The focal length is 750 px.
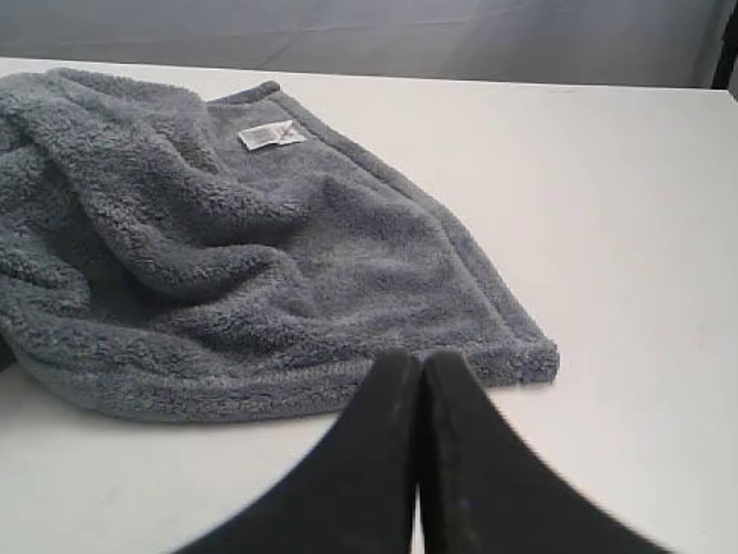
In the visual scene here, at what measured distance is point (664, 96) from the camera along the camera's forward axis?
0.653 metres

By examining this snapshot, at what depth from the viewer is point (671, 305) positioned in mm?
416

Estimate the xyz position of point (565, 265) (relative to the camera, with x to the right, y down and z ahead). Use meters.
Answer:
(0.118, -0.007, 0.444)

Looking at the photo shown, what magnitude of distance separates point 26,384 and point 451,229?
0.243 meters

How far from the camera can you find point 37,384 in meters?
0.360

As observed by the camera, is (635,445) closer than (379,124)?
Yes

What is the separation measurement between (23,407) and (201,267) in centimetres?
9.7

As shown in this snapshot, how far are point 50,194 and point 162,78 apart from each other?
1.049ft

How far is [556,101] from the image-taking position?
2.085ft

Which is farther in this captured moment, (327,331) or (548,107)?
(548,107)

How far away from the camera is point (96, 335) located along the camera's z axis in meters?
0.355

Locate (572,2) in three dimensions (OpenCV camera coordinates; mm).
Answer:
(295, -398, 1056)

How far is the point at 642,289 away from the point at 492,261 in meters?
0.088

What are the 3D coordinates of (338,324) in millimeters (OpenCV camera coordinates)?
(-15, 24, 382)

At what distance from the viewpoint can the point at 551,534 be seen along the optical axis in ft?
0.217

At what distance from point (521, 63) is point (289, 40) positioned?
1.149ft

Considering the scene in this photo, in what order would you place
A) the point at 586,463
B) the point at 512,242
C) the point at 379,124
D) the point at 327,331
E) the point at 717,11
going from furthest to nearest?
the point at 717,11 > the point at 379,124 > the point at 512,242 > the point at 327,331 > the point at 586,463

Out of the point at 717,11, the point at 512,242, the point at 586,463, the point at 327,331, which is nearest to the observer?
the point at 586,463

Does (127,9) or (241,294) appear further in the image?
(127,9)

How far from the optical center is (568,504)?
0.073m

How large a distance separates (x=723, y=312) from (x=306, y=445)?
0.800 ft

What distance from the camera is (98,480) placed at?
1.046 ft

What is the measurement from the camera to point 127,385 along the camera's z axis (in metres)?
0.344
